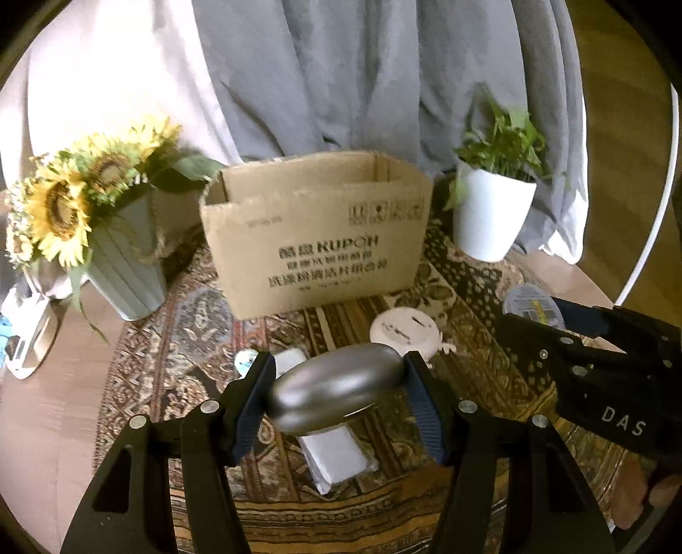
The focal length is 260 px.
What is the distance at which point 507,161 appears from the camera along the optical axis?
306 millimetres

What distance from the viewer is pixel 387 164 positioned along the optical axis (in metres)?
0.330

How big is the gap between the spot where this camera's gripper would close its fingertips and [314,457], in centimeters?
11.1

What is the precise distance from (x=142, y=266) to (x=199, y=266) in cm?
12.5

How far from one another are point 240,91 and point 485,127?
0.434 metres

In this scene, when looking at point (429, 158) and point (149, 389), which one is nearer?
point (149, 389)

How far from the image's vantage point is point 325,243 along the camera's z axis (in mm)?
256

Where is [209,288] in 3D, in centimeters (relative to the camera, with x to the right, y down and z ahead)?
(-18.6, -0.1, 34.8)

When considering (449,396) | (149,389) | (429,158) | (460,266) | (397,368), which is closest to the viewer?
(449,396)

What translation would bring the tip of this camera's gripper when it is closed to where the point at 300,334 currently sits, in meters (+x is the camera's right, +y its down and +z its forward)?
(-0.042, 0.015, 0.156)

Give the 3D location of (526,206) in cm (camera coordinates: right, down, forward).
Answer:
(29.5, -13.0, 31.8)

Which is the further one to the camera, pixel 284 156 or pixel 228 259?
pixel 284 156

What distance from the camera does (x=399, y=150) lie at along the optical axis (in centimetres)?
37.3

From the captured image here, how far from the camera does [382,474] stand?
171 mm

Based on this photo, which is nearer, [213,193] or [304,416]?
[304,416]

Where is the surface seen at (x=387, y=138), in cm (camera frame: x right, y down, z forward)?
(7.6, -23.5, 35.5)

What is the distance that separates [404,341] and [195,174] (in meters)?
0.330

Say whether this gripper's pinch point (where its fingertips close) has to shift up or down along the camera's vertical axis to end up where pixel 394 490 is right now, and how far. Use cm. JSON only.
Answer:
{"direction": "down", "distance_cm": 12.5}

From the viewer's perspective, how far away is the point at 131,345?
263 mm

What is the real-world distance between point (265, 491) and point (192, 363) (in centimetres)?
16.1

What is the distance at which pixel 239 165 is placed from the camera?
30.7 cm

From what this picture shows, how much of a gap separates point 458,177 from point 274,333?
0.329 meters

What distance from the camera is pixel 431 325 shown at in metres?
0.250

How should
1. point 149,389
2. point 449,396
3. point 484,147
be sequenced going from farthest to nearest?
point 484,147, point 149,389, point 449,396

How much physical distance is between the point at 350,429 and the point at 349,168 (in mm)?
331

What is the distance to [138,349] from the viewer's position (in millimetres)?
259

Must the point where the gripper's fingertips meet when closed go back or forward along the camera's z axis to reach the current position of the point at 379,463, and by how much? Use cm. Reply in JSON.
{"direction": "forward", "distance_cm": 4.8}
